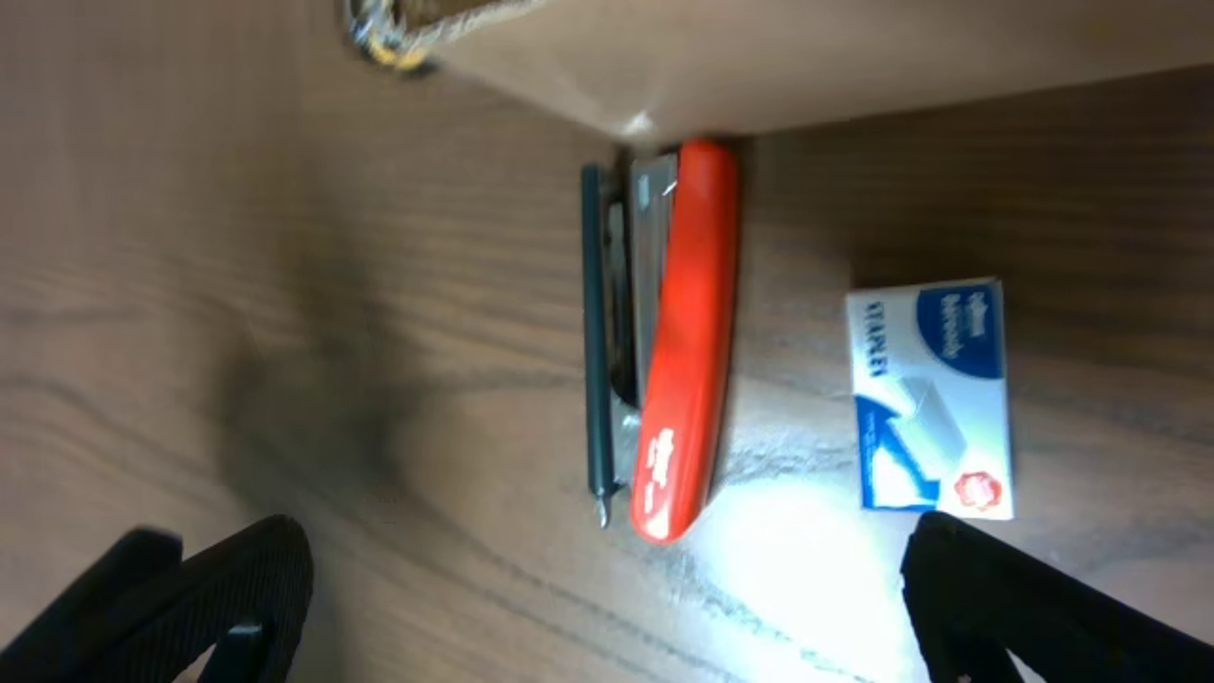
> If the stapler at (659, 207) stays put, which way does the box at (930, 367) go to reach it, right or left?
left
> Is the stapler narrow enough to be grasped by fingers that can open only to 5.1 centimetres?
yes
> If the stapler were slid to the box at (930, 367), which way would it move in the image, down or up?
down
